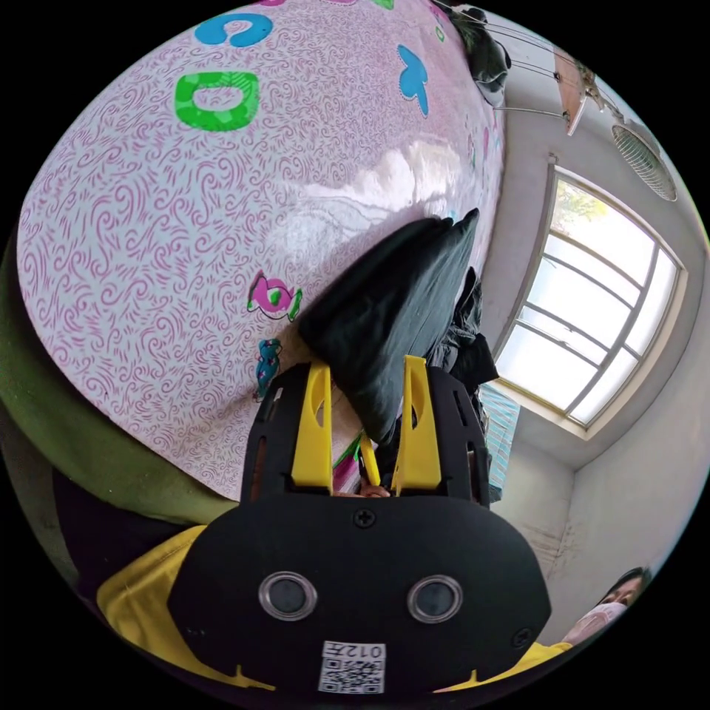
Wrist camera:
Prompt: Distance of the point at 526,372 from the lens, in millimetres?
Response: About 1962 millimetres from the camera.

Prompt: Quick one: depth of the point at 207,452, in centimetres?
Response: Maybe 9.8 centimetres.

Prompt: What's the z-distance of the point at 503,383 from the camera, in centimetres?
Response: I'd estimate 217.8 centimetres.

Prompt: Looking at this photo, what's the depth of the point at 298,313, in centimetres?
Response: About 12.3 centimetres.

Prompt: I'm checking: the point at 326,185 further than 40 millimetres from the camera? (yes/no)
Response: Yes.

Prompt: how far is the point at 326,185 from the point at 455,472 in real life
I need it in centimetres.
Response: I get 14.6 centimetres.

